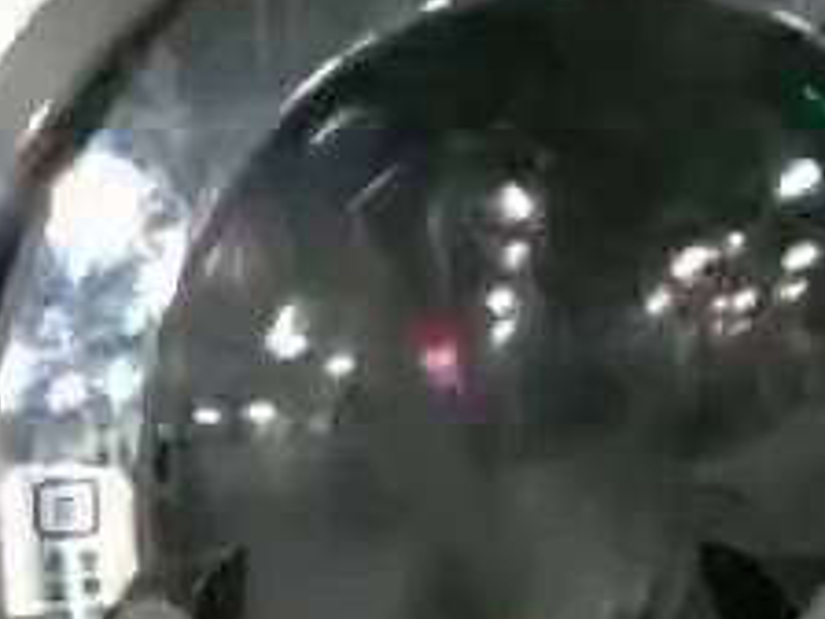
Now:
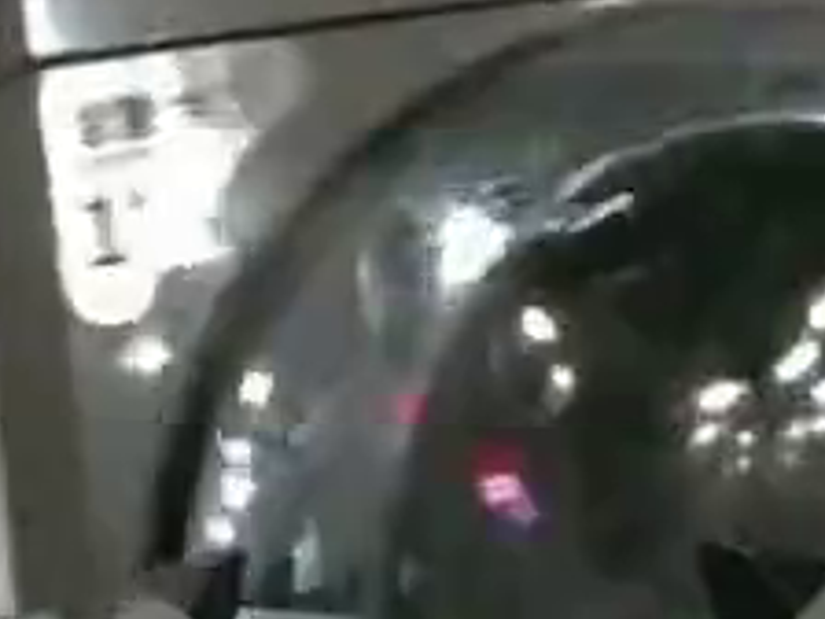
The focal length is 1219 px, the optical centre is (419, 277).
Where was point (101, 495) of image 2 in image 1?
out of view
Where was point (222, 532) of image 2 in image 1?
[24, 398]
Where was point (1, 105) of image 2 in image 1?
out of view
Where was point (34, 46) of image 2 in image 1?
out of view
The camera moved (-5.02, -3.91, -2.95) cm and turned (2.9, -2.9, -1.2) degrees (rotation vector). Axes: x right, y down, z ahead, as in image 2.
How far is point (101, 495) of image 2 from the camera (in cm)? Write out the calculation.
In image 1: out of view, so can't triangulate
Estimated depth: about 53.1 cm
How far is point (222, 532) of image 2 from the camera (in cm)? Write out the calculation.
In image 1: (24, 398)
Lens distortion: small
Corrected for the turn = (24, 398) rotated by (-2.9, 2.9, 1.2) degrees = (86, 451)
Disparity in x = 86 - 222 = -136 px
Pixels from centre = 86 - 419 = -333 px
Depth = (focal length * move right - pixels from centre * move ahead) / disparity = (1219 * (-5.02) - (-333) * (-2.95)) / (-136) = (-6119.38 - 982.35) / (-136) = -7101.73 / (-136) = 52.2 cm
